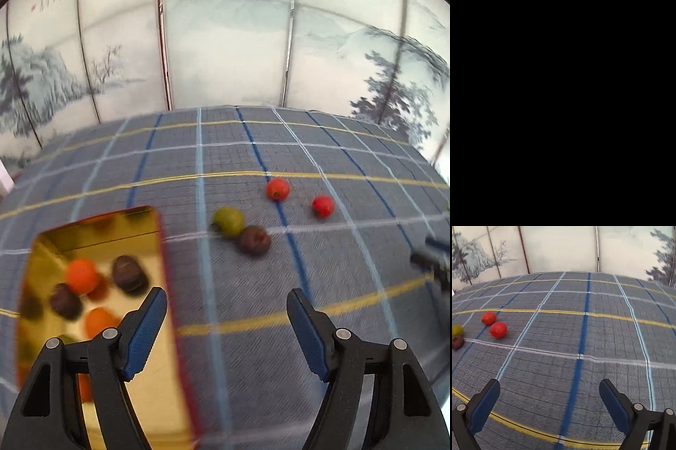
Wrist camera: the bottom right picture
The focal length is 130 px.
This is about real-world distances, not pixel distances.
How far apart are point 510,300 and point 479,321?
4.24 inches

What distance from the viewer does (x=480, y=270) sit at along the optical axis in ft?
3.47

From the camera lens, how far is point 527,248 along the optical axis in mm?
717

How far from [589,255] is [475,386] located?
866mm

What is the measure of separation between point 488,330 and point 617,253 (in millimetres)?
802

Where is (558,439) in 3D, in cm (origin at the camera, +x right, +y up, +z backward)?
(-0.3, -10.1, -10.0)

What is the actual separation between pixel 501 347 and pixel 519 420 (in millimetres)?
129

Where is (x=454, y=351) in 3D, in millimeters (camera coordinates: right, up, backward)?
(-235, -25, -200)

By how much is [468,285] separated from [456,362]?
5.278ft

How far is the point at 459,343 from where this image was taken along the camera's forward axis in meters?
0.20

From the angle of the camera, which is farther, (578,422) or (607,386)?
(578,422)

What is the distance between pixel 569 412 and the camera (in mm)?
121

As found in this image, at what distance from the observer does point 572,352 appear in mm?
184

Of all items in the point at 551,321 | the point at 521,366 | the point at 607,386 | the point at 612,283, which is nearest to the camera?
the point at 607,386

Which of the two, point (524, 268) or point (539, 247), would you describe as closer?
point (539, 247)

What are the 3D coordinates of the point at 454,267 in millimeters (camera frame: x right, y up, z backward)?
(-1359, 957, -998)

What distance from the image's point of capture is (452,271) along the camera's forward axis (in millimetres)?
1041

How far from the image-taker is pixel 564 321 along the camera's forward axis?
24.1 centimetres

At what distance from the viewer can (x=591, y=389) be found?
0.14m

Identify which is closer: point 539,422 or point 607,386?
point 607,386

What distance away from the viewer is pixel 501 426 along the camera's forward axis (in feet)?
0.35

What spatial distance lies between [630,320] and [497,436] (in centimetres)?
28.9

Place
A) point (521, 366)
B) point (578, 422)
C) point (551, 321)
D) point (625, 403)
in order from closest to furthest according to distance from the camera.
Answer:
point (625, 403)
point (578, 422)
point (521, 366)
point (551, 321)
